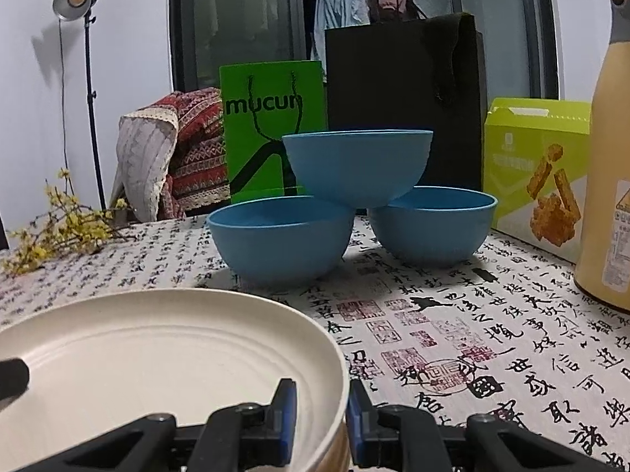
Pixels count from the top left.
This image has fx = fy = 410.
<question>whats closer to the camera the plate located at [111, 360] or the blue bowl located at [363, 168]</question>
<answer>The closer one is the plate.</answer>
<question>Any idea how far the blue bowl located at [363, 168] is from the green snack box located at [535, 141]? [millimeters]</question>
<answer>Approximately 278 millimeters.</answer>
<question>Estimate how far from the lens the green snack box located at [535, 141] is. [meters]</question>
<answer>Roughly 0.457 meters from the viewpoint.</answer>
